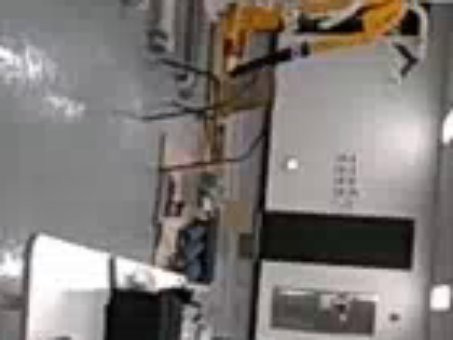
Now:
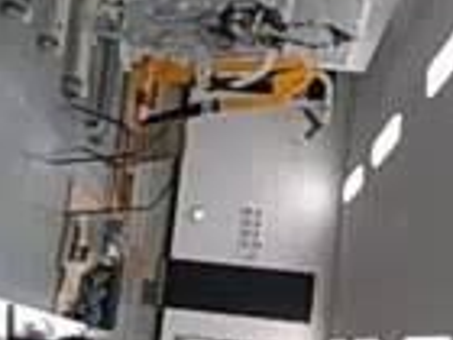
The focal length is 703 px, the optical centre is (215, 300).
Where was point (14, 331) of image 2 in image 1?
[116, 283]
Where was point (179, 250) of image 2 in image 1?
[273, 202]
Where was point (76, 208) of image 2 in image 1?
[169, 164]
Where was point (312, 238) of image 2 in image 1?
[410, 182]
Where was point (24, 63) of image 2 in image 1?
[109, 20]
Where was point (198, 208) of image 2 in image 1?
[291, 158]
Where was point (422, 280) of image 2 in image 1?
out of view
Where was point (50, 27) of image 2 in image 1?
out of view
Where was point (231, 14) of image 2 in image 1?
out of view
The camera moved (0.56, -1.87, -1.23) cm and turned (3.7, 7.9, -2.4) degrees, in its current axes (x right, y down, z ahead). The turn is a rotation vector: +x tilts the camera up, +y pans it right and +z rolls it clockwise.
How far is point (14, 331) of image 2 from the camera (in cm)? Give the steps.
In image 1: (116, 283)
Lens distortion: small
Without the rotation = (116, 283) rotated by (-3.7, -7.9, 2.4) degrees = (14, 322)
Disparity in y = 322 - 331 = -9 px, too small to triangulate
Depth ≈ 154.7 cm
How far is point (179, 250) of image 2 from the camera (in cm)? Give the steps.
In image 1: (273, 202)
Lens distortion: small
Without the rotation = (273, 202) rotated by (-3.7, -7.9, 2.4) degrees = (179, 249)
Disparity in y = 249 - 250 = -1 px, too small to triangulate
Depth ≈ 838.6 cm
